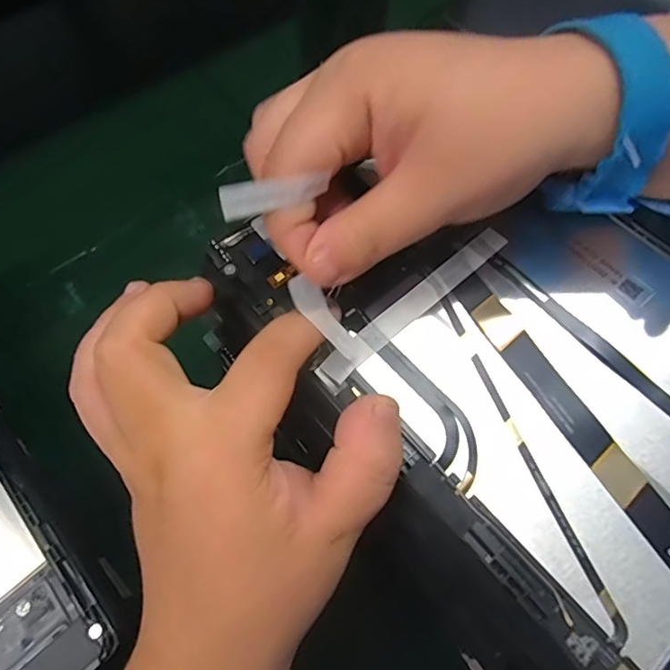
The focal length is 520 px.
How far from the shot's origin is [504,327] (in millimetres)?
196

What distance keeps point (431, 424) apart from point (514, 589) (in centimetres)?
5.2

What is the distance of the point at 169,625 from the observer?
162 mm

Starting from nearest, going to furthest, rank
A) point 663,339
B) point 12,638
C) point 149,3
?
point 12,638, point 663,339, point 149,3

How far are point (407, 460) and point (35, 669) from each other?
0.540ft

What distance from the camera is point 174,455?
0.157m

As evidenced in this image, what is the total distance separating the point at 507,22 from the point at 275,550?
375 millimetres

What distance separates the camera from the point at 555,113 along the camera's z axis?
154 mm

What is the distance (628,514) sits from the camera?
173mm

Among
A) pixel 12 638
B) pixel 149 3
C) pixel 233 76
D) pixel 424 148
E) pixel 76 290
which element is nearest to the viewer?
pixel 424 148

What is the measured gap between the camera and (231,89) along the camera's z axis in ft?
2.509

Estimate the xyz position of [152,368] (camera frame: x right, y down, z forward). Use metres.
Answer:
(-0.056, 0.010, 0.156)

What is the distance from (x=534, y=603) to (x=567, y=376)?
7.5 cm

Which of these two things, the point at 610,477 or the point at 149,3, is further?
the point at 149,3

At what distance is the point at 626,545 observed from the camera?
16.9cm

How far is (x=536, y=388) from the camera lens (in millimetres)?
188

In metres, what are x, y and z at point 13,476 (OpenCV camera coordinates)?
(-0.144, 0.063, 0.226)

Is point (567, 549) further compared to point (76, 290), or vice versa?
point (76, 290)

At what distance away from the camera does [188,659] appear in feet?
0.523

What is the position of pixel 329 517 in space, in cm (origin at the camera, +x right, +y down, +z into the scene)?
(-0.2, 5.4, 15.8)

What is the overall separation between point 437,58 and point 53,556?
0.779 feet

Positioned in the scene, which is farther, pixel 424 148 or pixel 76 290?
pixel 76 290

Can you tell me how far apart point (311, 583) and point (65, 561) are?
0.120m
